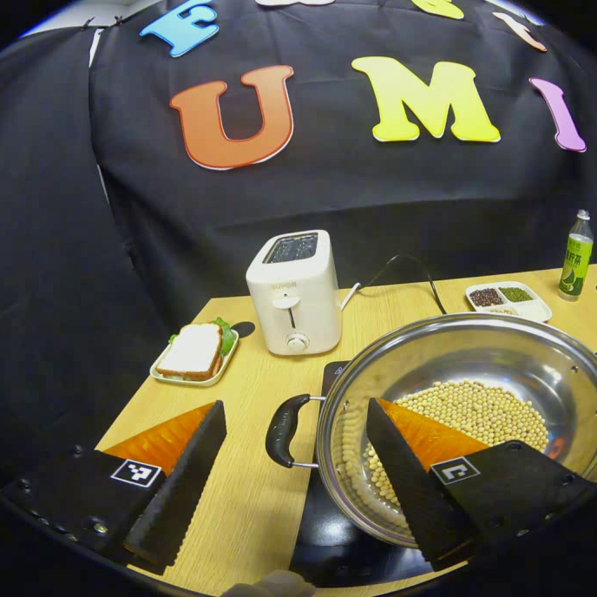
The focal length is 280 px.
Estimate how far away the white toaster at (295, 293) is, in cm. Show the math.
Physical span ≈ 12.3 cm
Edges: (252, 300), (337, 287)
Span in pixels = √((337 - 252)² + (300 - 287)²) = 86 px
Distance from the camera = focal length · physical span / span in pixels = 280 · 12.3 / 86 = 40.0 cm
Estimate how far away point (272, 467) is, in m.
0.249
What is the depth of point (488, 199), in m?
0.539
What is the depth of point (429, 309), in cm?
49.2
